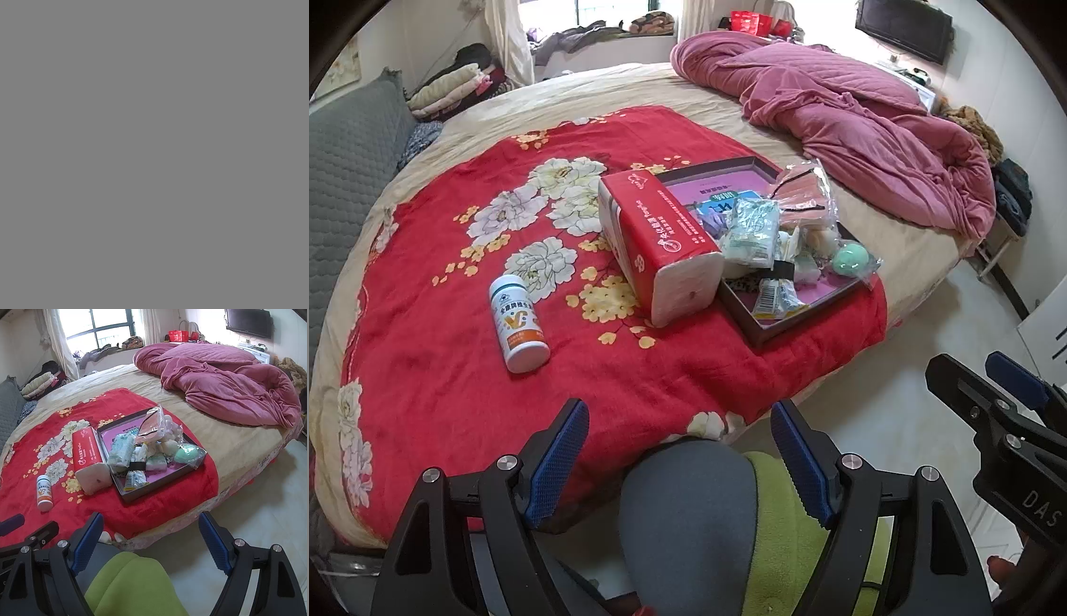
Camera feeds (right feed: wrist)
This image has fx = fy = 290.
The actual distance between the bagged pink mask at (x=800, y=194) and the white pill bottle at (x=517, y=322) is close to 34.2cm.
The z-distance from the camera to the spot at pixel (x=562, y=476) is 8.8cm.
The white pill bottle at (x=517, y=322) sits 26.2cm from the camera.
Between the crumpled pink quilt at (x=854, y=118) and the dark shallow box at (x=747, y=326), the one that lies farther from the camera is the crumpled pink quilt.
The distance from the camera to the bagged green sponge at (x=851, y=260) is 32.1cm.
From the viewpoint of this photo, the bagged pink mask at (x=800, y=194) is 30.0cm away.
